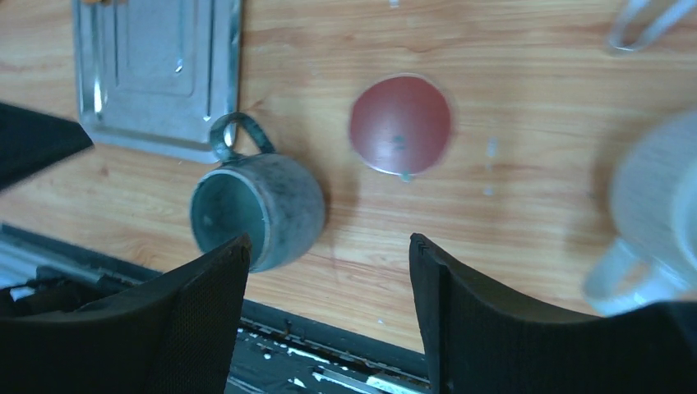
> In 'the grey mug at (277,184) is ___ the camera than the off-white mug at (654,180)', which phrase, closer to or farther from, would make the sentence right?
farther from
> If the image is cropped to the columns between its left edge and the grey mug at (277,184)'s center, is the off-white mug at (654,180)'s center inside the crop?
no
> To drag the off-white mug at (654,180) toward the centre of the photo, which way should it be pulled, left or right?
left
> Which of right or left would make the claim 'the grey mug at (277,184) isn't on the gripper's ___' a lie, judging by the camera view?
left
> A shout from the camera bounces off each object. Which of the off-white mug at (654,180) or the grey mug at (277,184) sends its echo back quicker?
the off-white mug
